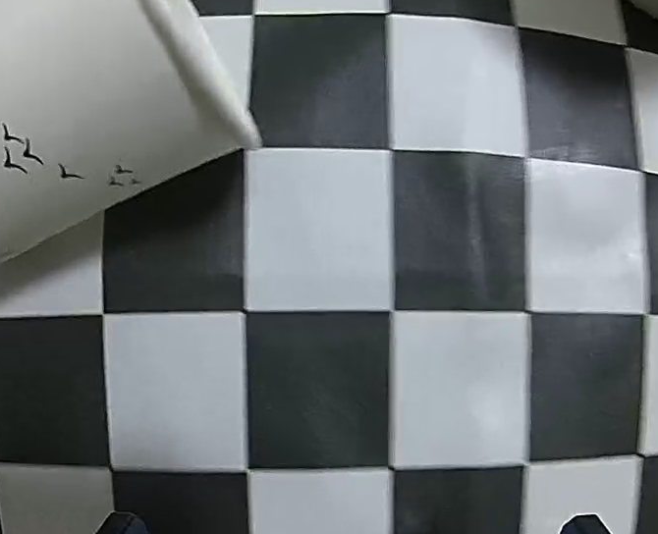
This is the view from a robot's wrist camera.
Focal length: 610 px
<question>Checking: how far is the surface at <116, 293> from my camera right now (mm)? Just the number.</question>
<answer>149</answer>
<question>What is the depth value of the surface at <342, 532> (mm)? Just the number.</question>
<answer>145</answer>
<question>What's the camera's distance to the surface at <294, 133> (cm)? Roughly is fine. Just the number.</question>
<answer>15</answer>
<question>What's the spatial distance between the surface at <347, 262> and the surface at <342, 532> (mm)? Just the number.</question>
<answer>69</answer>
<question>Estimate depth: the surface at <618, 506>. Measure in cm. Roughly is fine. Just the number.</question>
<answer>15</answer>
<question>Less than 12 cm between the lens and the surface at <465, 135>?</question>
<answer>no</answer>
